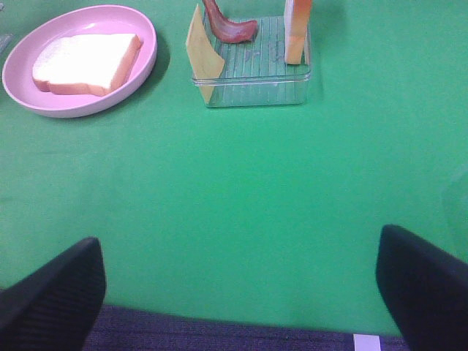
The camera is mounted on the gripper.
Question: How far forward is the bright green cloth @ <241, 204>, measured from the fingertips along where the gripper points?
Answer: 23 cm

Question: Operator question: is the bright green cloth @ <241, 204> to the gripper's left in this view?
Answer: Nope

